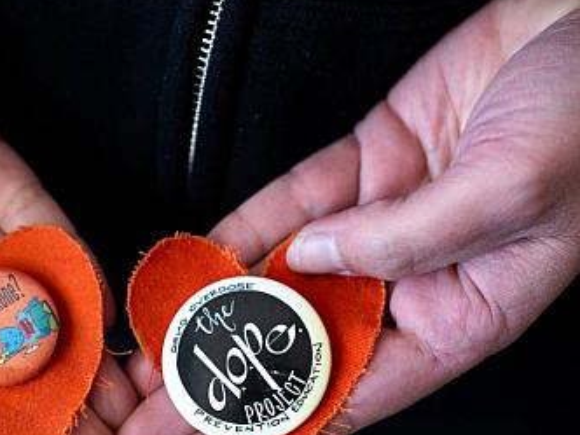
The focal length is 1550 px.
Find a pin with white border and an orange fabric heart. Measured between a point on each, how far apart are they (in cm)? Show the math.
Pin with white border: at (247, 360), depth ≈ 50.7 cm
Orange fabric heart: at (222, 262), depth ≈ 52.4 cm
Gap in the image plane ≈ 3.3 cm
Depth gap = 52.4 - 50.7 = 1.7 cm
Total distance = √(gap in the image plane² + depth gap²) = √(3.3² + 1.7²) = 3.7 cm
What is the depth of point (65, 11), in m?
0.51
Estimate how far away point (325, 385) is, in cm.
50.5
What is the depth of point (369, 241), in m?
0.48
